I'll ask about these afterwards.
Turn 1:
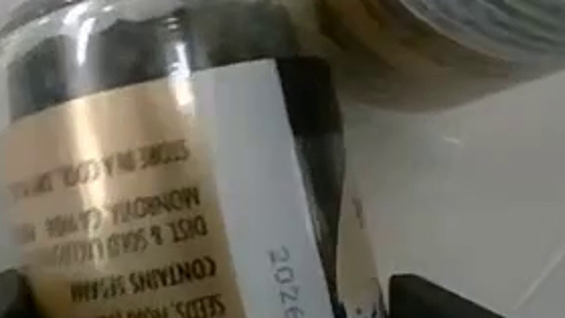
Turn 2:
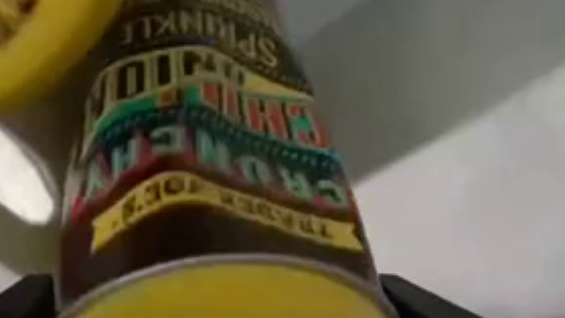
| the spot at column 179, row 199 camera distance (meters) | 0.083 |
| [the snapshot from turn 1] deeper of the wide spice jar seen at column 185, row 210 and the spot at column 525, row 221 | spot at column 525, row 221 |
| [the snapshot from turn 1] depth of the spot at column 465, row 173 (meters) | 0.169 |
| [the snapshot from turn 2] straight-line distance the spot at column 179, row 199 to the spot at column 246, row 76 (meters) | 0.032 |
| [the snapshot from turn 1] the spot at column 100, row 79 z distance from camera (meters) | 0.088 |
